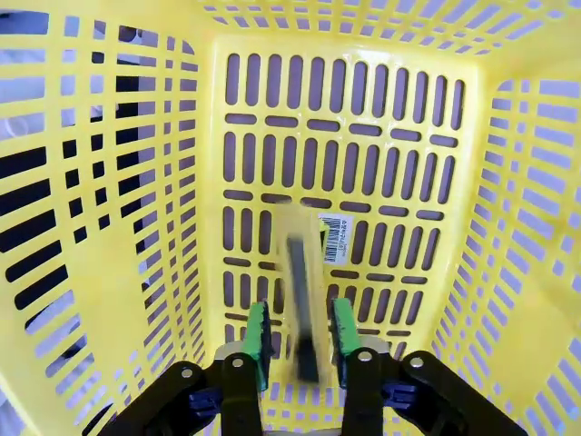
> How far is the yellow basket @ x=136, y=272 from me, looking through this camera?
16.2 cm
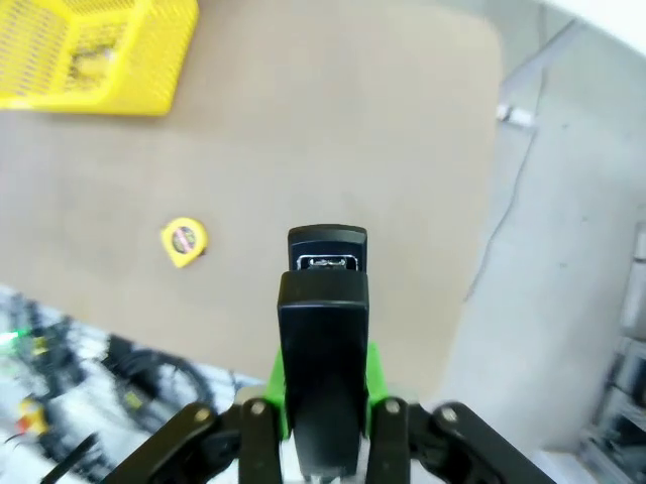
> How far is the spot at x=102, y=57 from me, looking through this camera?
47.8 cm
